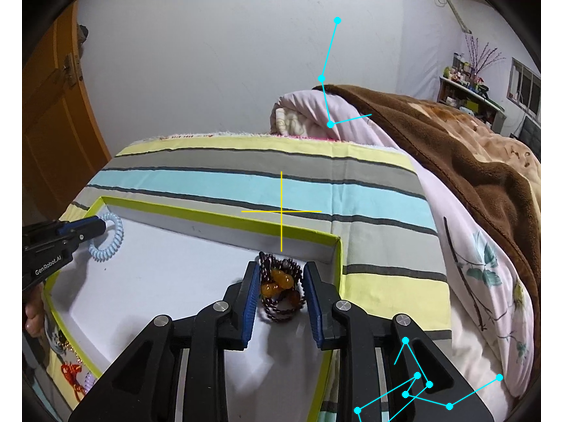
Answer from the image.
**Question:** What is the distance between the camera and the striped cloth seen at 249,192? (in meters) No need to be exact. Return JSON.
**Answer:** {"estimate_m": 0.21}

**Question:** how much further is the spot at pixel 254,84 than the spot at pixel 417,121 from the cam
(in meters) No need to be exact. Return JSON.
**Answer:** {"estimate_m": 0.63}

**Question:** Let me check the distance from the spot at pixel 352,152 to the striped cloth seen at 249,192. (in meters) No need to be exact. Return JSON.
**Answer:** {"estimate_m": 0.15}

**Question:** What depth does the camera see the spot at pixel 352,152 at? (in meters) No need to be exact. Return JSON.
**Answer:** {"estimate_m": 0.25}

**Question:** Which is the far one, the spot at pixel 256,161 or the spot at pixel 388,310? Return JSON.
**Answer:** {"estimate": "spot at pixel 256,161"}

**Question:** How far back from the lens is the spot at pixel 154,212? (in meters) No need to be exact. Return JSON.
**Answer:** {"estimate_m": 0.17}

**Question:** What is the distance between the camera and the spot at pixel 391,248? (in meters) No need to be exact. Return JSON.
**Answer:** {"estimate_m": 0.15}

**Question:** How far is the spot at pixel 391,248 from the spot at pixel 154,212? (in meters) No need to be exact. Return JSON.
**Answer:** {"estimate_m": 0.22}

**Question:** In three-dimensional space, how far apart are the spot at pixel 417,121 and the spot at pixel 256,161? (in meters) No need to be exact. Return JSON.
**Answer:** {"estimate_m": 0.41}

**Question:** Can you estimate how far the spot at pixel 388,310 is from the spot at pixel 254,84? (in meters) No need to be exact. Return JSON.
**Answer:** {"estimate_m": 1.24}

